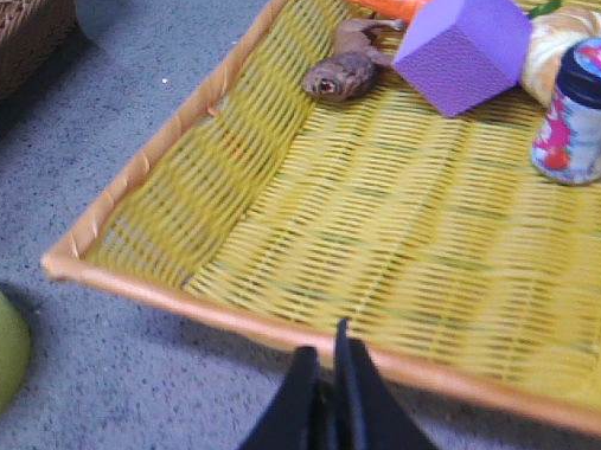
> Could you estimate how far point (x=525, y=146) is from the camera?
roughly 39.6 cm
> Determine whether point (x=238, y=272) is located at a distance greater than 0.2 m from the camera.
yes
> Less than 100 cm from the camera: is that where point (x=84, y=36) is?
yes
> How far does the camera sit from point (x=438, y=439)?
roughly 27.9 cm
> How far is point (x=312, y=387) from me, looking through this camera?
roughly 9.3 cm
